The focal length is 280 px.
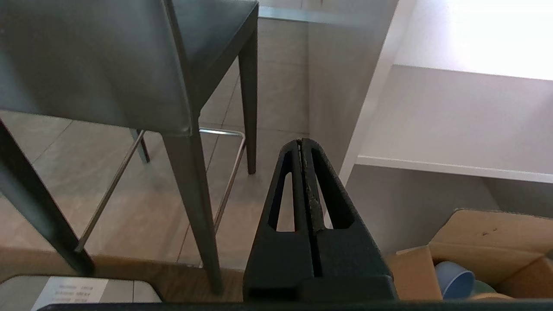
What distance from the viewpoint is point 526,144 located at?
498mm

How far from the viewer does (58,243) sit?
62.2cm

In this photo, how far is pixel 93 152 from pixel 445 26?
1196 millimetres

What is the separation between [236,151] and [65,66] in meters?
0.823

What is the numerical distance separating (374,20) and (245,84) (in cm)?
44.1

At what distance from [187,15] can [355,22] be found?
0.319 meters

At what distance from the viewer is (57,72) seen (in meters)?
0.299

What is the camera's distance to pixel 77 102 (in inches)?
12.86

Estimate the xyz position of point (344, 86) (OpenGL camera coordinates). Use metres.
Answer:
(0.119, 0.129, -0.508)

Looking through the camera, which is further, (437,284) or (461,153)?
(437,284)

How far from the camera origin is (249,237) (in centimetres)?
86.0

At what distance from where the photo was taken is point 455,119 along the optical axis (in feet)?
1.772

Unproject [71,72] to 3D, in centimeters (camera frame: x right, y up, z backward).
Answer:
(-22.3, 9.1, -29.6)

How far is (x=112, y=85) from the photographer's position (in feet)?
0.991

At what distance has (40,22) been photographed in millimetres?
259

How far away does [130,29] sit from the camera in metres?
0.254

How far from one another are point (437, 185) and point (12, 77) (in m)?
0.998

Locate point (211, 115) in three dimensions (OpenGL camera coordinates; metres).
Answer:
(-0.305, 0.189, -1.258)

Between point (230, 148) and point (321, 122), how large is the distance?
0.472m

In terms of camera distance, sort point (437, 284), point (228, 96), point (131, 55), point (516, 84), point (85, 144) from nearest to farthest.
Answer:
1. point (131, 55)
2. point (437, 284)
3. point (516, 84)
4. point (85, 144)
5. point (228, 96)

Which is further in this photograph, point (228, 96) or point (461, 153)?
point (228, 96)

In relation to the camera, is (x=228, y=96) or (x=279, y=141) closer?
(x=279, y=141)

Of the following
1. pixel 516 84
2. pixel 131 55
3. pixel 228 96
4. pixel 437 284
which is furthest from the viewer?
pixel 228 96
